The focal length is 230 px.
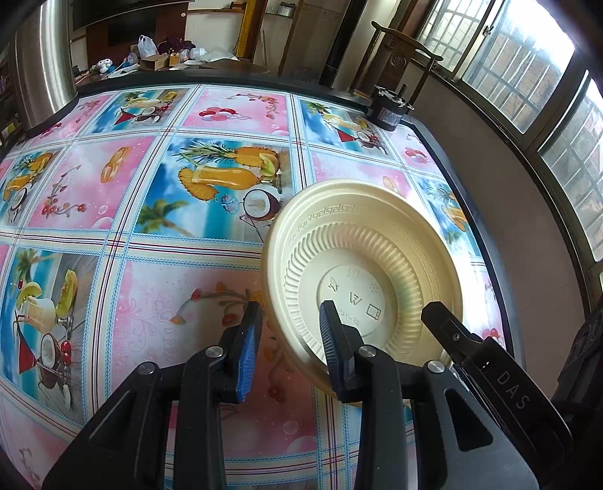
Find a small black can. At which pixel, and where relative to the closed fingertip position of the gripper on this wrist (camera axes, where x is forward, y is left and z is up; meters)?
[388,109], offset (0.164, -0.156, 0.250)

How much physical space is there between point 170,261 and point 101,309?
0.06 metres

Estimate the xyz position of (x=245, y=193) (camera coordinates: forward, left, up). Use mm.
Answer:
(183, 35, 44)

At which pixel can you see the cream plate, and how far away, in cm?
[362,264], 16.8 cm

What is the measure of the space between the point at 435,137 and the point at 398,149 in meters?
1.04

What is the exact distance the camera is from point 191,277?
13.8 centimetres

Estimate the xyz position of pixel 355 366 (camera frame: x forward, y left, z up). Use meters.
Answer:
(0.072, -0.023, -0.042)

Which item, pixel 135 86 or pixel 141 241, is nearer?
pixel 141 241

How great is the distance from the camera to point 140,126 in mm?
201

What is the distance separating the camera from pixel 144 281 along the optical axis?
12.7cm

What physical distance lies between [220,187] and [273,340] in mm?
125

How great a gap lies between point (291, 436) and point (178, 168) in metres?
0.22

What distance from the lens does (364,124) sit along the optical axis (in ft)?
1.02

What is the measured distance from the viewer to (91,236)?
0.13m

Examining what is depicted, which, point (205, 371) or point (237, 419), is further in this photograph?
point (237, 419)

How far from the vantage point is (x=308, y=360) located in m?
0.09

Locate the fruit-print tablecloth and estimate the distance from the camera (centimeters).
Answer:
(158, 211), 15.5 centimeters

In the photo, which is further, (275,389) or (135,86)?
(135,86)

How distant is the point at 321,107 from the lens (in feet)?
1.01

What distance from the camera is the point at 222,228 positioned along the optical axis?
0.530 feet
